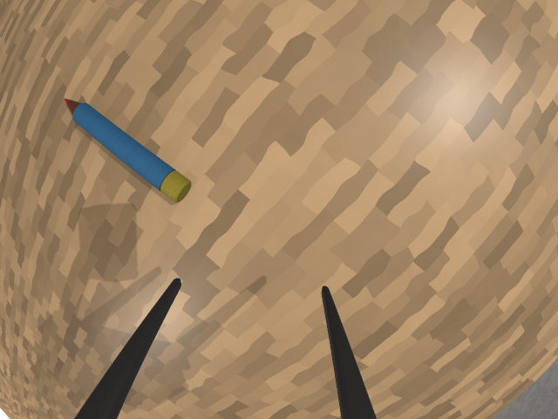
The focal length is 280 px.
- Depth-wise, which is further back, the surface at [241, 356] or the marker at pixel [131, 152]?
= surface at [241, 356]
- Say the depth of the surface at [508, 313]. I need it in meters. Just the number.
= 0.153
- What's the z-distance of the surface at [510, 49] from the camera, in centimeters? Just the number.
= 11.8
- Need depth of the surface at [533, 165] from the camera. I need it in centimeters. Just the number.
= 13.1
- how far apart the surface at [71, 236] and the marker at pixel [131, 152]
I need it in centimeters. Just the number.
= 10.8
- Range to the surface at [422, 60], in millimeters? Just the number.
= 131
